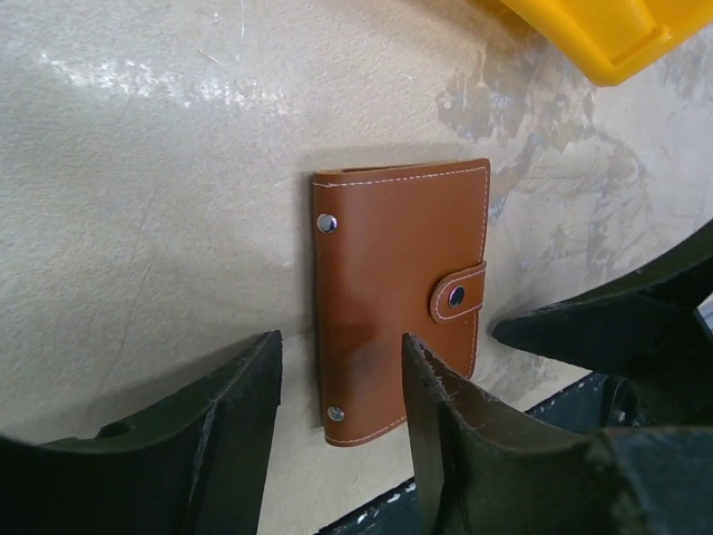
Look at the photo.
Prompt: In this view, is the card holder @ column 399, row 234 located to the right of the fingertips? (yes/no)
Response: yes

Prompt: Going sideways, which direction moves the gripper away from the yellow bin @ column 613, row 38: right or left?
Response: left

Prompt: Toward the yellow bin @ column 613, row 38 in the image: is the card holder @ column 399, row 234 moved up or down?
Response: up

